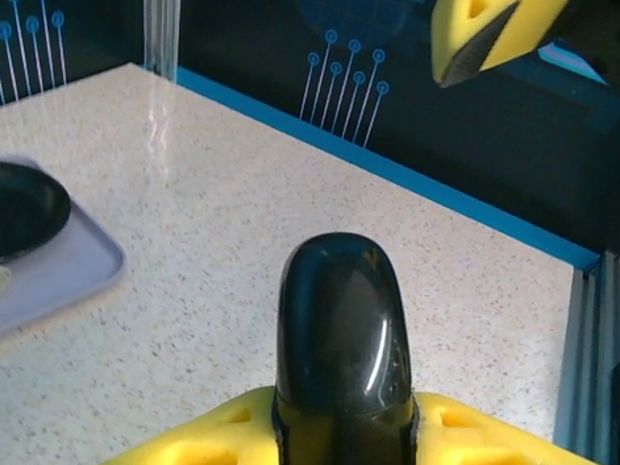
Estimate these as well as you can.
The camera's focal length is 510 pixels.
**Question:** How far is the spot at (x=516, y=225) from me, looking through this camera? In centimetres, please.
**Answer:** 68.6

**Question:** Depth to the spot at (x=66, y=1), please. In centimetres, please.
**Answer:** 66.2

**Question:** What's the z-distance of the spot at (x=412, y=175) from the camera? In centimetres, please.
**Answer:** 73.0

